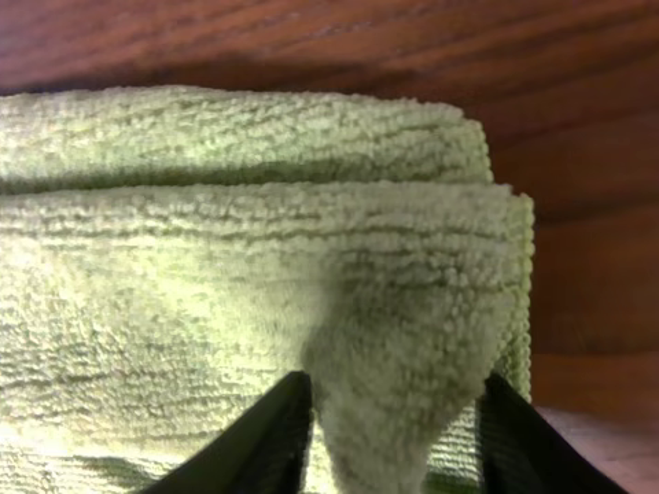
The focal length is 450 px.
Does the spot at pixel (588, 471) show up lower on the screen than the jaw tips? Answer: yes
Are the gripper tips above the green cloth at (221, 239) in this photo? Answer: no
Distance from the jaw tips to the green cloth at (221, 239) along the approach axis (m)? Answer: 0.007 m
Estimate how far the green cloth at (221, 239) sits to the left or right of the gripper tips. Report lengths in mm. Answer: 33 mm to the left
